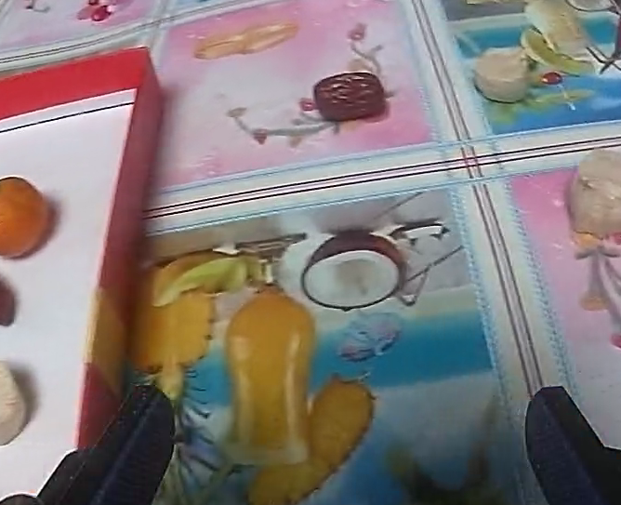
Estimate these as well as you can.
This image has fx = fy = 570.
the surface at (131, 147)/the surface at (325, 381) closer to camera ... the surface at (325, 381)
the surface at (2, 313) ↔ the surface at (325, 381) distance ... 12.1cm
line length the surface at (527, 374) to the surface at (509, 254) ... 4.2cm
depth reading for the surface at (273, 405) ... 16.5cm
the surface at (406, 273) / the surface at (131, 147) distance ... 11.0cm
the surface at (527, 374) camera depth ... 15.4cm
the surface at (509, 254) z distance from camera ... 17.8cm
